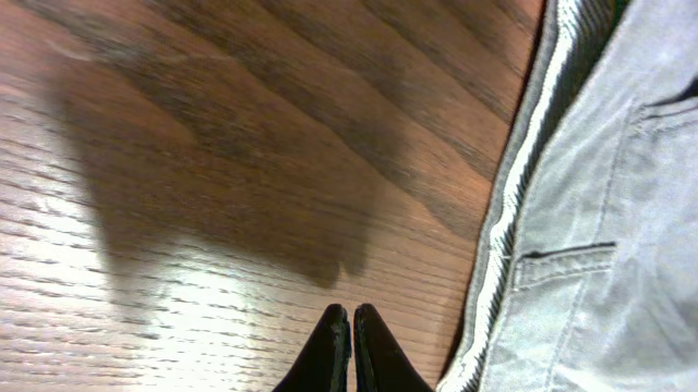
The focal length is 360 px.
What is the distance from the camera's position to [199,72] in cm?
7.4

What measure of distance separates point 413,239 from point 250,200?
2.06 inches

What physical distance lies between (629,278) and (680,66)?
9.9 cm

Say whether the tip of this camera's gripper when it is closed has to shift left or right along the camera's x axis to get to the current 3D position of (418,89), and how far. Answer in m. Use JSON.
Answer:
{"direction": "right", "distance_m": 0.019}

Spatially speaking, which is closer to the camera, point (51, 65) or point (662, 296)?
point (51, 65)

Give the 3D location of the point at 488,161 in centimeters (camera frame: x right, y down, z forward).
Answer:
(4.3, -1.1, 11.1)

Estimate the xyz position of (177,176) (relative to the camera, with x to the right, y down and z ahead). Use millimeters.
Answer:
(-40, -5, 80)

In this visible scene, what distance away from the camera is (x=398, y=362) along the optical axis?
0.204 ft

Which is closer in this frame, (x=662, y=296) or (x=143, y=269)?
(x=143, y=269)

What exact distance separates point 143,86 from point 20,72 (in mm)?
20

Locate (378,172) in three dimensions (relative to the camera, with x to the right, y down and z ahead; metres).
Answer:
(0.008, -0.007, 0.099)

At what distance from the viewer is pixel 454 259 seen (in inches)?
4.80

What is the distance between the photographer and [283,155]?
0.286 feet

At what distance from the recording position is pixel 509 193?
0.119m

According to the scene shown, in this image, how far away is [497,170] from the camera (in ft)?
0.371

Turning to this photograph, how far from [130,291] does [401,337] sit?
0.290 feet

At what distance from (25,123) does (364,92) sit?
0.230 feet

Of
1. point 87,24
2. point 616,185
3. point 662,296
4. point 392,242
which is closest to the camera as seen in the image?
point 87,24

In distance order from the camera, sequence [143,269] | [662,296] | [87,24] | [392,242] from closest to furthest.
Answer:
[87,24] < [143,269] < [392,242] < [662,296]

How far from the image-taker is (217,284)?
0.094 meters

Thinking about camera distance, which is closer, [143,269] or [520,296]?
[143,269]

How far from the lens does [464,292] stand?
5.17 inches

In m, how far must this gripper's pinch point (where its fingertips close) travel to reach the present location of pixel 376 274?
0.021

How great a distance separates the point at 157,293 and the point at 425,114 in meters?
0.084

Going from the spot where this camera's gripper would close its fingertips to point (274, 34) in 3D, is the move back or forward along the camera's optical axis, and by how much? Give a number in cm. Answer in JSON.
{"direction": "back", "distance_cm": 1.9}

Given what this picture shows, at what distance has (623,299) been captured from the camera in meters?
0.175

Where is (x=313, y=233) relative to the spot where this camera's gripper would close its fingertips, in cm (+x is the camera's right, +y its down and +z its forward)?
(-0.9, -2.4, 0.3)
